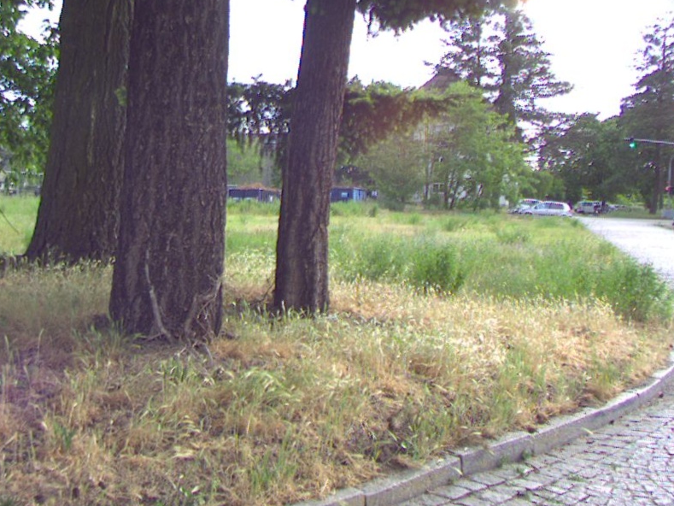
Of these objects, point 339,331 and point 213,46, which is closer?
point 213,46

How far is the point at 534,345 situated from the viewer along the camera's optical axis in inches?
290

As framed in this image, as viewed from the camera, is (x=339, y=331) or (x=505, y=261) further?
(x=505, y=261)

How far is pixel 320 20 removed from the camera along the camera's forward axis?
23.6 feet

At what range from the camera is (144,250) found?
548 centimetres

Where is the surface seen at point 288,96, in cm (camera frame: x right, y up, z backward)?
(-45, 139, -785)

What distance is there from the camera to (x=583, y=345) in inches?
326

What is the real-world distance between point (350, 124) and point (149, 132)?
12.1ft

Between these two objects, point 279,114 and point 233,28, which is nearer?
point 233,28

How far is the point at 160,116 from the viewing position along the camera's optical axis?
17.4 feet

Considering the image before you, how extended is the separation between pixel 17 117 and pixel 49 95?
0.90 meters

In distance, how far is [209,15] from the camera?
5277 millimetres

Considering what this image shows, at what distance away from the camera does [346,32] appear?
7221mm

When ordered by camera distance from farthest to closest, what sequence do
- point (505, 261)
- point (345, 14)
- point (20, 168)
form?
point (505, 261), point (20, 168), point (345, 14)

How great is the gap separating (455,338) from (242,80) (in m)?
3.00

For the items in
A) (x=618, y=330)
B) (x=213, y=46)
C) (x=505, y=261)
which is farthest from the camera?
(x=505, y=261)

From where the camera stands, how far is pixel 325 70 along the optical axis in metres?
7.20

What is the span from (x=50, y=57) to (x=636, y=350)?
258 inches

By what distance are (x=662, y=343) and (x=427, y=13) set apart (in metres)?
4.23

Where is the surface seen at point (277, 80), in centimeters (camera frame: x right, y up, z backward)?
(-55, 153, -784)

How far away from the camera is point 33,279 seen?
7.23 m

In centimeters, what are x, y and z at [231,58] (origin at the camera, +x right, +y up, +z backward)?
(-70, 125, -561)

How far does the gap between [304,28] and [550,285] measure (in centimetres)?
628
